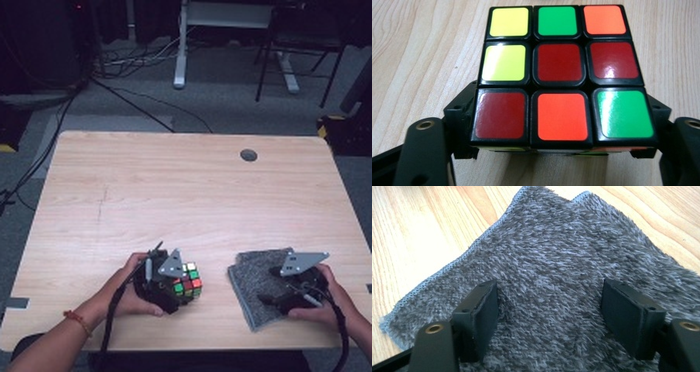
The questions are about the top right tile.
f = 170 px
The puzzle cube at 561,73 sits 6.8 cm from the camera.
The estimated depth of the point at 384,137 from the camera is 10.7 cm.
The puzzle cube at 561,73 and the point at 384,137 sit about 12.0 cm from each other.
The picture puts the point at 378,96 at a depth of 11.8 cm.
